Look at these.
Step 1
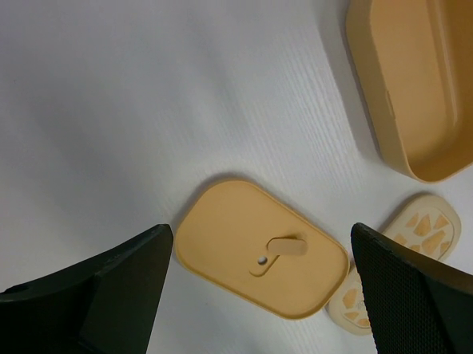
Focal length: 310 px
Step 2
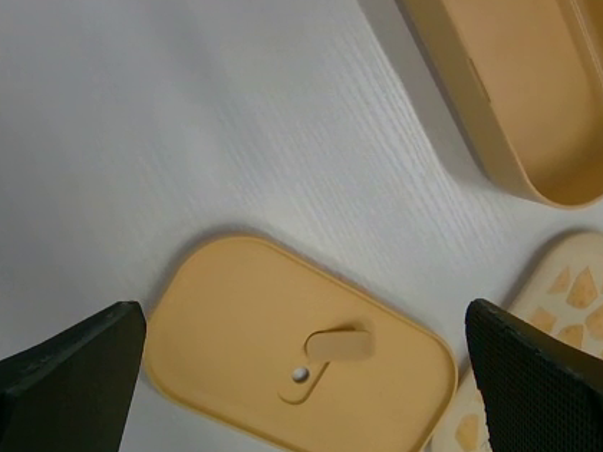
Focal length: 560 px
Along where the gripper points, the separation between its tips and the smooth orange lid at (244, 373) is 63 millimetres.
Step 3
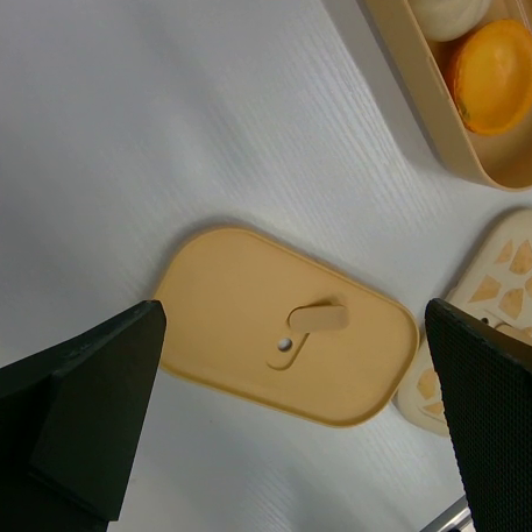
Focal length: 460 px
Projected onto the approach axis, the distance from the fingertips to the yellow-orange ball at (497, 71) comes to 173 millimetres.
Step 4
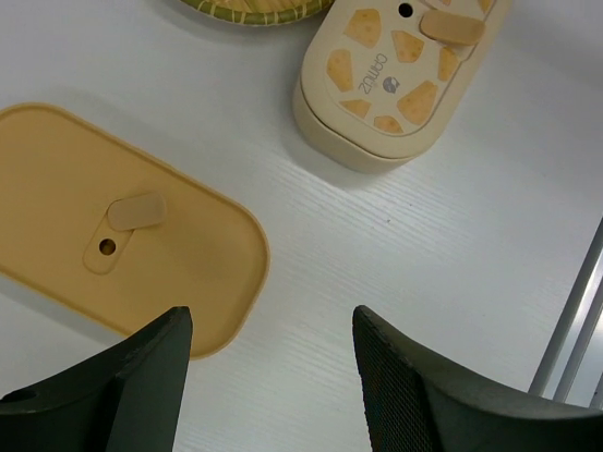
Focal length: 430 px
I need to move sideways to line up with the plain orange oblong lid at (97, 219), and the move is 101 millimetres to the left.
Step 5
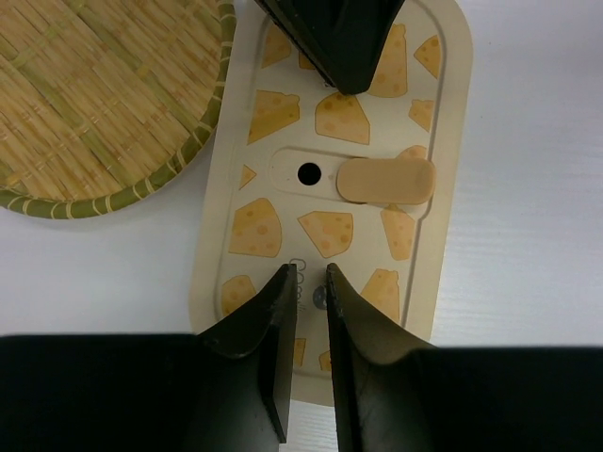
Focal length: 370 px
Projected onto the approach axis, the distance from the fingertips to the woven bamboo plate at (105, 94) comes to 102 millimetres.
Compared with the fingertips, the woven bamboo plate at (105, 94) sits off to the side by 113 millimetres to the left.
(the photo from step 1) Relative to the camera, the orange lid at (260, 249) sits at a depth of 305 millimetres.
